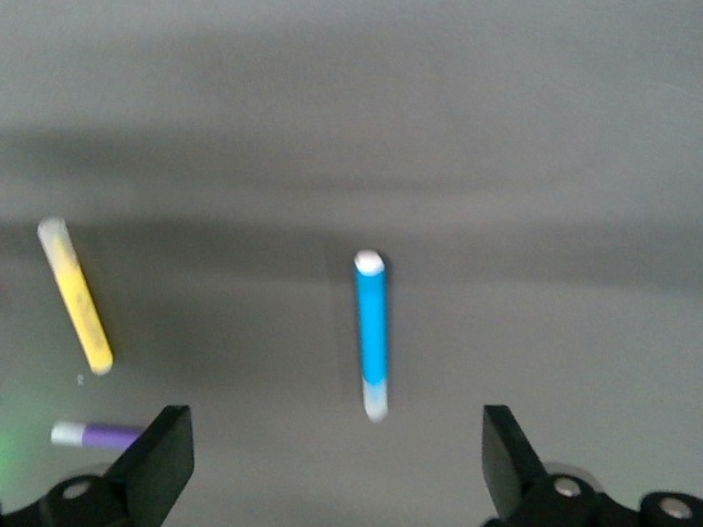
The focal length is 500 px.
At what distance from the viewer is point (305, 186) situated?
10.52 inches

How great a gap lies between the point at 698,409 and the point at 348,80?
0.286 metres

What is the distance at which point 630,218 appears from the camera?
238 mm

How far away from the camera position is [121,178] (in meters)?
0.291

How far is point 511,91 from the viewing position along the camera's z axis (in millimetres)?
216

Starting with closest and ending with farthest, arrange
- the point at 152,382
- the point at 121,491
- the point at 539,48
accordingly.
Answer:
the point at 121,491, the point at 539,48, the point at 152,382

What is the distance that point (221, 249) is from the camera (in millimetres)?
306

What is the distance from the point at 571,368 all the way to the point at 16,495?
2.145ft

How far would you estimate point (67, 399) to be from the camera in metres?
0.451

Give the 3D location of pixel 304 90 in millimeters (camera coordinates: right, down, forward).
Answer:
(-22, -83, 236)

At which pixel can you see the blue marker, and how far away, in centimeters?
(371, 330), 30.6 centimeters

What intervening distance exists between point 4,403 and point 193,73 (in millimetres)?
415

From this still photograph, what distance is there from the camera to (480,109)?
0.733 ft

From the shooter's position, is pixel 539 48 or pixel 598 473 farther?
pixel 598 473

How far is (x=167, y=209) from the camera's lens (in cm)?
29.7

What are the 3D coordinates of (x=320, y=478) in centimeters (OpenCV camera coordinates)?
(-2.7, 18.8, 43.9)

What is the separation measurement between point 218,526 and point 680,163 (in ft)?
1.782

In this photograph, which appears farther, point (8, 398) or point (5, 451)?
point (5, 451)
